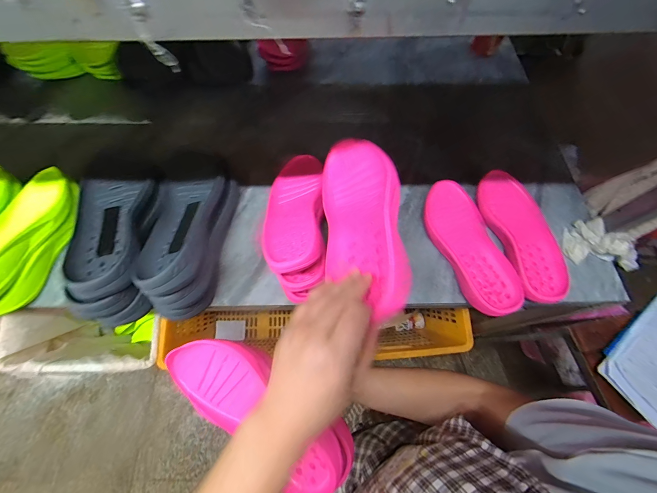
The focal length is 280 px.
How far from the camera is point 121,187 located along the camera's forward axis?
496 mm

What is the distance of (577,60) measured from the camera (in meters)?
0.552

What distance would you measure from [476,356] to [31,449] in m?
1.978

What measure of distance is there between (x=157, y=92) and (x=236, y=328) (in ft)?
3.065

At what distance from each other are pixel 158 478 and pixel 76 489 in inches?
12.49

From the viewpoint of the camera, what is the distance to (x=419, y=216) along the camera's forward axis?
1.724ft

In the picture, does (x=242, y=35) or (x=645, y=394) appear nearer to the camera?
(x=242, y=35)

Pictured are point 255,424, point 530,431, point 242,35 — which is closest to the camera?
point 242,35

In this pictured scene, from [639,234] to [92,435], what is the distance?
1.902 meters

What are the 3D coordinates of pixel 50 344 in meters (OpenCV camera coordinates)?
(-0.925, 0.325, 0.930)

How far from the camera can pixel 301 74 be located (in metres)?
0.700

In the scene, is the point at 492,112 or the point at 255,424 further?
the point at 492,112

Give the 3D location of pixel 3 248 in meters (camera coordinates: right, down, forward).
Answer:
(-0.483, 0.003, 0.415)

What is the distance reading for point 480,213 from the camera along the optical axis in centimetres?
50.4

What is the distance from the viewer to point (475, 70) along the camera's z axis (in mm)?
694

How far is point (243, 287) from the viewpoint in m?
0.478

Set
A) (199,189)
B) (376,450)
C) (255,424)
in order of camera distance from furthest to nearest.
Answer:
(199,189), (376,450), (255,424)

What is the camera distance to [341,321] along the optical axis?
210mm

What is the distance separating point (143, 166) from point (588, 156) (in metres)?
1.018

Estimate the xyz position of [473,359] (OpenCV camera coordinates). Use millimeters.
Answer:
(683, 532, 1319)

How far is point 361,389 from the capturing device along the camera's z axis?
16.70 inches

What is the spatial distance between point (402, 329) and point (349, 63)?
99.3cm

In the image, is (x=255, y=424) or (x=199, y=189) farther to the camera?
(x=199, y=189)
